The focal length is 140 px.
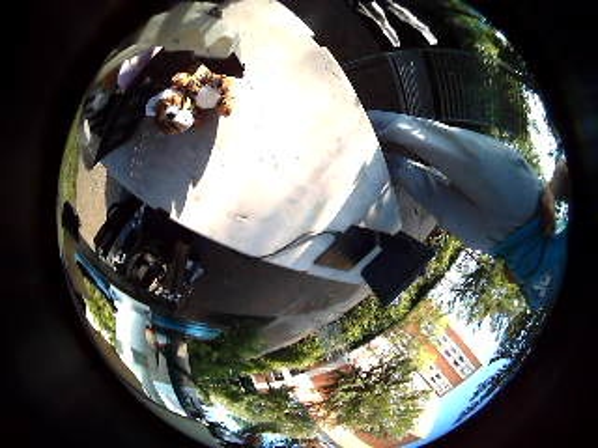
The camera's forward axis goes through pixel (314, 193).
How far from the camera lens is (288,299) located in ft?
5.520

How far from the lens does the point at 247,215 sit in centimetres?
36.4

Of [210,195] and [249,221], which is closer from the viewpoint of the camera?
[210,195]

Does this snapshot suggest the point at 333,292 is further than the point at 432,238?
No

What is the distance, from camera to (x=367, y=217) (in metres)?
0.613

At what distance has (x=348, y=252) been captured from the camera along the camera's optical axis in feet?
2.215

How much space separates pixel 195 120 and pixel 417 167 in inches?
32.97

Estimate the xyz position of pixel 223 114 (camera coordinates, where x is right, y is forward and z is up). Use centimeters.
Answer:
(-15.8, 19.4, 16.3)

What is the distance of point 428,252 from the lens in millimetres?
648

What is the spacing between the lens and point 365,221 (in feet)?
2.041

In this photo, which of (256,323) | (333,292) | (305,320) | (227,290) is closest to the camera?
(227,290)

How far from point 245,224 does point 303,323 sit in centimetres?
337.9

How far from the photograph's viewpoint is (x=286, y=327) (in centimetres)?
233.3

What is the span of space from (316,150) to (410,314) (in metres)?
5.623

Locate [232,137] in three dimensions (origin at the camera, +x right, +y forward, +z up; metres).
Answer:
(-0.169, 0.255, 0.148)

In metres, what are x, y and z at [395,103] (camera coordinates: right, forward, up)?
(0.702, 0.909, 0.877)

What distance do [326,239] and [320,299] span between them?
2.106m

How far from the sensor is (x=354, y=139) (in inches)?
15.36

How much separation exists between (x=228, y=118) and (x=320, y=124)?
0.705 ft

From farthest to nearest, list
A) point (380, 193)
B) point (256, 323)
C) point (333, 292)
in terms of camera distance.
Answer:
1. point (333, 292)
2. point (256, 323)
3. point (380, 193)

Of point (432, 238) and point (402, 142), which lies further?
point (432, 238)

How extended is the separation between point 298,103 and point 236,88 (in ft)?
0.459

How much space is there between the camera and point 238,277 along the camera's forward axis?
1.117 m
